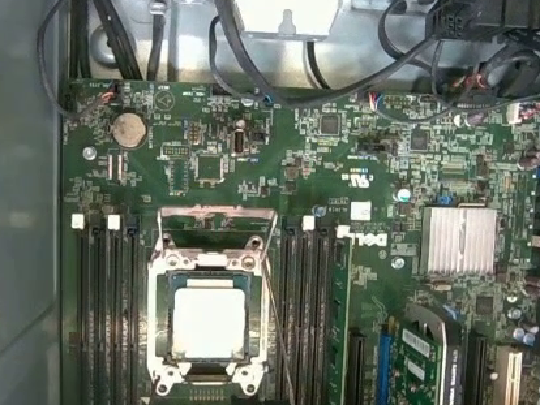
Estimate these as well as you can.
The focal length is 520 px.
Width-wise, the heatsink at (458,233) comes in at 5 cm.
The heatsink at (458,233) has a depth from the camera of 33 cm.
